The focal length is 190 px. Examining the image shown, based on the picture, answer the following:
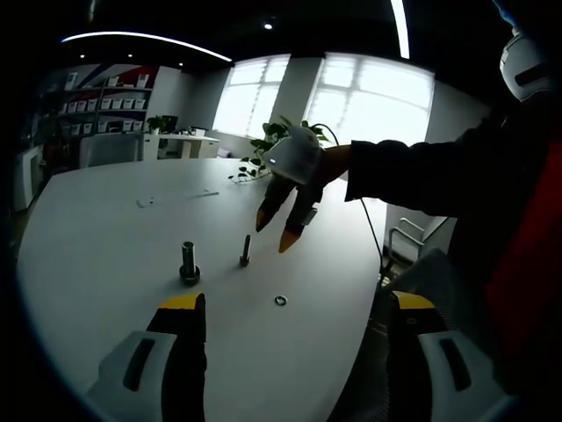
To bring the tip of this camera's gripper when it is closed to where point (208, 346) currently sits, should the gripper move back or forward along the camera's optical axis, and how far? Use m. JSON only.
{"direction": "forward", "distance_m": 0.050}

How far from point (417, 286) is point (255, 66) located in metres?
4.24

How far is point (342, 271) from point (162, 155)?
3463 millimetres

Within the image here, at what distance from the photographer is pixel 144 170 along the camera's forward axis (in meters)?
0.64

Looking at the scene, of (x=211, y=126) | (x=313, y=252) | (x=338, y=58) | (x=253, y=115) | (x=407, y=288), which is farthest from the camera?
(x=211, y=126)

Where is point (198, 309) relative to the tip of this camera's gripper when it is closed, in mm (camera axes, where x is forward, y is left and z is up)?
(-32, 55, 7)

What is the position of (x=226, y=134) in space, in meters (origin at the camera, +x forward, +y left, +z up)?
(3.415, 1.338, 1.684)

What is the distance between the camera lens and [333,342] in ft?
0.73

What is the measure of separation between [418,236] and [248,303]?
1932 mm

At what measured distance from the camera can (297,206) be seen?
0.30 metres

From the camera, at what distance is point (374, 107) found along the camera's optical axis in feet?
6.61

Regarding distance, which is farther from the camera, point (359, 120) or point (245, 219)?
point (359, 120)

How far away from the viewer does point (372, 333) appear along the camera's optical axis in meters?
0.25

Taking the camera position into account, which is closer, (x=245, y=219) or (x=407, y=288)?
(x=407, y=288)

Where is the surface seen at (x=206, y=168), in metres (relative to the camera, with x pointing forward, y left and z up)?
(0.915, 0.457, 0.257)

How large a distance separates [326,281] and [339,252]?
0.15 metres

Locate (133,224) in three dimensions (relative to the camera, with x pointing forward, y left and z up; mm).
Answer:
(308, 358, -20)

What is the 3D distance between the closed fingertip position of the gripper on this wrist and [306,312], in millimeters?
183

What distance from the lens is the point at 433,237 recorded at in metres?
1.15

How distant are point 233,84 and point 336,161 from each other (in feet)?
14.15

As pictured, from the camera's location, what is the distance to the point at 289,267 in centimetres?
36.9

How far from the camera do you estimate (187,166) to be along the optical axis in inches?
33.80

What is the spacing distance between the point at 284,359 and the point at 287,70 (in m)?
3.51

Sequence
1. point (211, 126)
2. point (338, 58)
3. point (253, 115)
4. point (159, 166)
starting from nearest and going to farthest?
point (159, 166) < point (338, 58) < point (253, 115) < point (211, 126)

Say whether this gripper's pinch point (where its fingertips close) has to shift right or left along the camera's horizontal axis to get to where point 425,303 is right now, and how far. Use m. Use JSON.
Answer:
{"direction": "right", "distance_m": 0.077}

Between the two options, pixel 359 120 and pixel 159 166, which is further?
pixel 359 120

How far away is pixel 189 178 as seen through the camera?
27.65 inches
